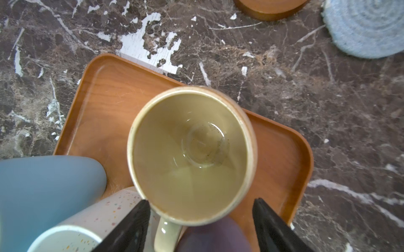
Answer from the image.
Should you shift left or right to be lined up with the handle near x=166, y=231? Tell me briefly.
Left, that's it.
